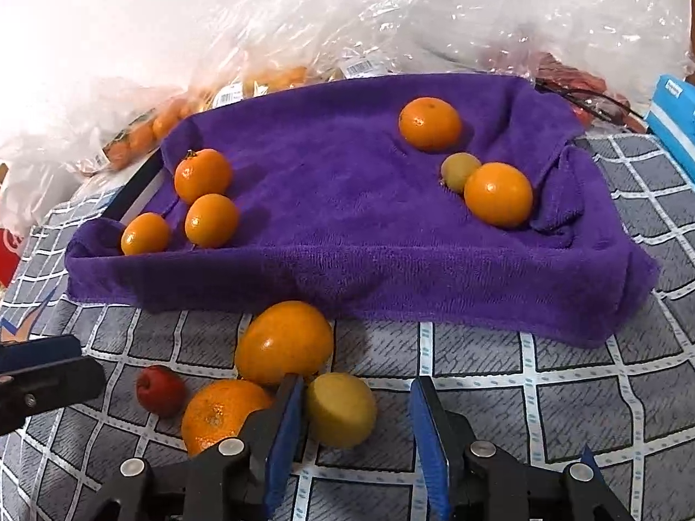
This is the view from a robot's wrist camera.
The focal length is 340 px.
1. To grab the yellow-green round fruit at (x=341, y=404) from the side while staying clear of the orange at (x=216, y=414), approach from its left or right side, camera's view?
right
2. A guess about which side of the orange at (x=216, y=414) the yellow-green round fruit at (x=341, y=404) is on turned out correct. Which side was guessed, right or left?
right
